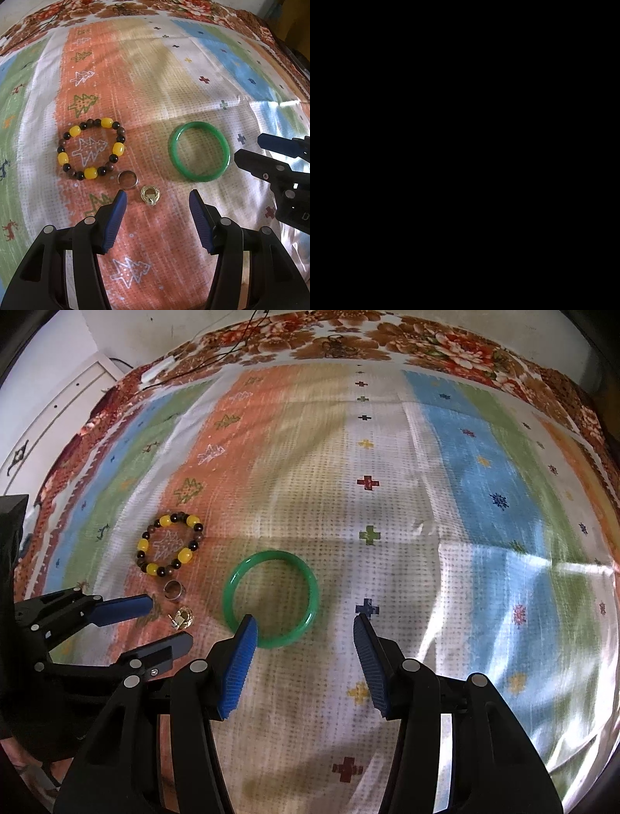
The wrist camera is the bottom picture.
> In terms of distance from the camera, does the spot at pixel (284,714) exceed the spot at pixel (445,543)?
no
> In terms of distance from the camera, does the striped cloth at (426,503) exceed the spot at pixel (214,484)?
no
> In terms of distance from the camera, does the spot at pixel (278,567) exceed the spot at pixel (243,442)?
no
